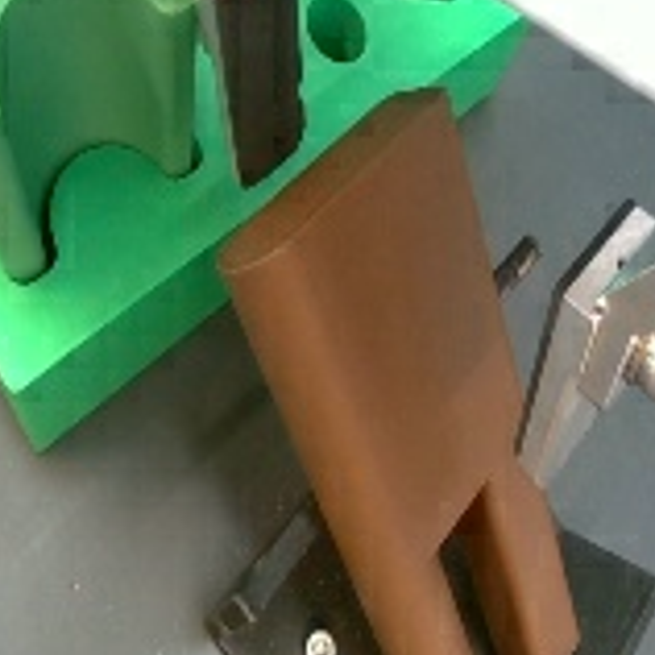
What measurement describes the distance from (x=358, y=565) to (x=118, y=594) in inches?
3.55

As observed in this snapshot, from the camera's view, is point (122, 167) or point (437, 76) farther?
point (437, 76)

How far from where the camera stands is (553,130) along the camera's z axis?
1.040 ft

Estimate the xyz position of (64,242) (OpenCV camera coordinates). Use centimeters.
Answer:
(-7.3, -1.7, 18.5)

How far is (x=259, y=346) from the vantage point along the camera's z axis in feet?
0.461

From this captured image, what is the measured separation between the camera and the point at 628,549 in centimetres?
26.3

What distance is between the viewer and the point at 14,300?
177 millimetres

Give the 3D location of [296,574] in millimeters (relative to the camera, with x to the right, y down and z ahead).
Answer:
(-10, 63, 216)

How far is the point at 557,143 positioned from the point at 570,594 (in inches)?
6.91

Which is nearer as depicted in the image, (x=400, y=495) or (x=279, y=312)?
(x=279, y=312)

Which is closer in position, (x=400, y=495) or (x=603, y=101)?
(x=400, y=495)

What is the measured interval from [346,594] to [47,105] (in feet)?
0.470

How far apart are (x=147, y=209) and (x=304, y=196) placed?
0.070 meters

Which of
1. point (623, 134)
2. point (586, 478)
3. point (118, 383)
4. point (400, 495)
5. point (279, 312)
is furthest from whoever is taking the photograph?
point (623, 134)

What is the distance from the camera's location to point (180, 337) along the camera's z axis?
234 mm

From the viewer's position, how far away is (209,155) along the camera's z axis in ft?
0.668

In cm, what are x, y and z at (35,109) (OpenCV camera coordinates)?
(-7.3, -4.0, 16.9)

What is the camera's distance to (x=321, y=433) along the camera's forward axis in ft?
0.474

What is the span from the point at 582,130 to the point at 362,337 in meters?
0.229

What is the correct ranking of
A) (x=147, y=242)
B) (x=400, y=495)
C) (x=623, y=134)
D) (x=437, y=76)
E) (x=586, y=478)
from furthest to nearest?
(x=623, y=134), (x=586, y=478), (x=437, y=76), (x=147, y=242), (x=400, y=495)

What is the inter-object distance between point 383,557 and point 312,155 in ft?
0.338

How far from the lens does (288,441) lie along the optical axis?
0.236m

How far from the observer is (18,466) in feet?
0.689
